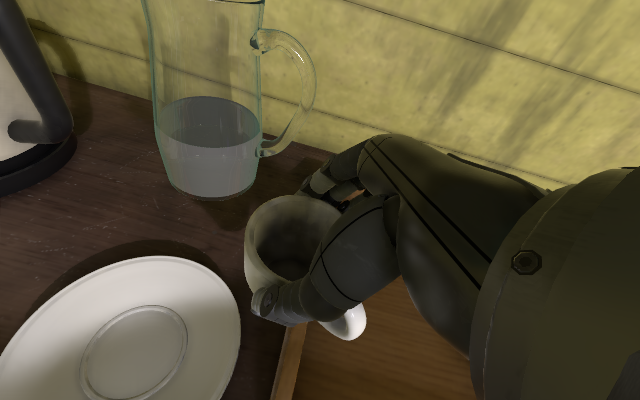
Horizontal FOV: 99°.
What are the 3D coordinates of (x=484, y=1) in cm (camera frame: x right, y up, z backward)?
(18.8, 22.7, -31.3)

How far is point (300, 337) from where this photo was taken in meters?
0.194

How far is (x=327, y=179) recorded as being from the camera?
15.3 cm

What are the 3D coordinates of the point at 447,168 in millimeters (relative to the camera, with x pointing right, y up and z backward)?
(34, 8, -72)

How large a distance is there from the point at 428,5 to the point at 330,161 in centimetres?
29.7

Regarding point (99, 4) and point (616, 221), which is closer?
point (616, 221)

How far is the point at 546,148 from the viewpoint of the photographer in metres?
0.419

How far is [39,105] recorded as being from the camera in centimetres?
24.0

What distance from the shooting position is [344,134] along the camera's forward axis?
45.3 centimetres

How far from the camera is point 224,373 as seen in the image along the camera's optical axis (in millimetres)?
198

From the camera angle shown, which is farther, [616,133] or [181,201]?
[616,133]

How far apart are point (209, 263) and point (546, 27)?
46.6cm

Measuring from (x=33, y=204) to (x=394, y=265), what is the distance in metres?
0.377

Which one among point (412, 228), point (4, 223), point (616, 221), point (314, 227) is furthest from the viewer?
point (4, 223)

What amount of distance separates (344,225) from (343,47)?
1.162 feet

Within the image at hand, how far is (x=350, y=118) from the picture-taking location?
432 mm

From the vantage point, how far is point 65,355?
19.3 cm

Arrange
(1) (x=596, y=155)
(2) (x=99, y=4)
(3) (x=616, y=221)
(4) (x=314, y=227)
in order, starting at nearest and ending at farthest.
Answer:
(3) (x=616, y=221) → (4) (x=314, y=227) → (2) (x=99, y=4) → (1) (x=596, y=155)

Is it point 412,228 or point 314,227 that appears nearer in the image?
point 412,228

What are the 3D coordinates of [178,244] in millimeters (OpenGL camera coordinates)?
(-149, -47, -288)

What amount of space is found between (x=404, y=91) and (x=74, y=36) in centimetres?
49.5

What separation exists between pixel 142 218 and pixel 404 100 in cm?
37.3

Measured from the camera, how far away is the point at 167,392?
192 millimetres
